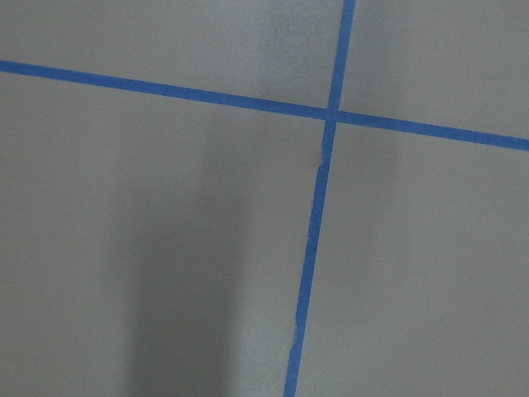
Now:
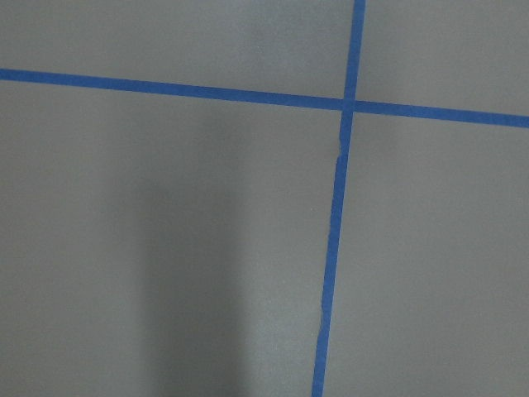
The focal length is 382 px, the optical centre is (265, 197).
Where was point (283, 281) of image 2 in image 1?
[257, 290]
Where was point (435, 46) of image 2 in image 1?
[419, 63]
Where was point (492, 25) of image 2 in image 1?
[475, 46]
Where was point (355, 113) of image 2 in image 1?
[337, 123]
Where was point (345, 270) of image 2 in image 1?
[321, 281]
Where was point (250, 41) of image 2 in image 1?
[237, 47]
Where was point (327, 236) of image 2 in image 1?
[305, 245]
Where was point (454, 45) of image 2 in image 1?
[438, 63]
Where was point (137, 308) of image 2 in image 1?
[103, 311]
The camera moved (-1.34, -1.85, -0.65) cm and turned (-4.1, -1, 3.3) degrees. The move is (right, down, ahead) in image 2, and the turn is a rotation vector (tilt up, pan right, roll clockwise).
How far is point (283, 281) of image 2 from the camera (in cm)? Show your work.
Match in image 1: (257, 290)
Lens distortion: small
Corrected for the turn = (257, 290) rotated by (4.1, 1, -3.3) degrees = (268, 262)
Parallax in y = 262 - 281 = -19 px
Pixels from centre = 262 - 197 = 65 px
Depth = (focal length × move down - pixels from centre × move ahead) / parallax = (382 × (-1.85) - 65 × (-0.65)) / (-19) = (-706.7 - (-42.25)) / (-19) = -664.45 / (-19) = 35.0 cm
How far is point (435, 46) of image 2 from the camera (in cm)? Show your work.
Match in image 1: (419, 63)
Lens distortion: small
Corrected for the turn = (419, 63) rotated by (4.1, 1, -3.3) degrees = (422, 21)
Parallax in y = 21 - 46 = -25 px
Pixels from centre = 21 - 197 = -176 px
Depth = (focal length × move down - pixels from centre × move ahead) / parallax = (382 × (-1.85) - (-176) × (-0.65)) / (-25) = (-706.7 - 114.4) / (-25) = -821.1 / (-25) = 32.8 cm
